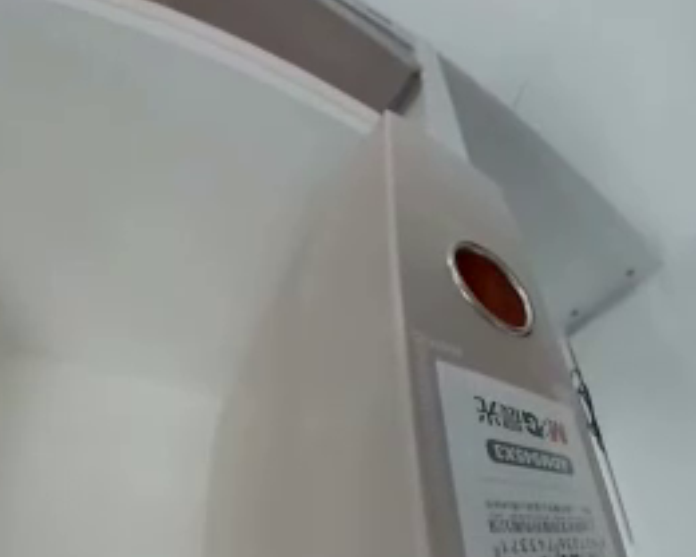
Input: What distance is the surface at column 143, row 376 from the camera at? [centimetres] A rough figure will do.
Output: 30 centimetres.
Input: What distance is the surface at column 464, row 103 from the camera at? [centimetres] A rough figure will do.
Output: 46 centimetres.
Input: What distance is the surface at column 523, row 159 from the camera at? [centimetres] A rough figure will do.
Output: 50 centimetres.
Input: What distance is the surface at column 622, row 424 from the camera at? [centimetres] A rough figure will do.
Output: 49 centimetres.
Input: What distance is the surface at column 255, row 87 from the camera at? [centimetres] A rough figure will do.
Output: 18 centimetres.
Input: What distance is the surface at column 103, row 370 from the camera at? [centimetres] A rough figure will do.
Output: 29 centimetres.
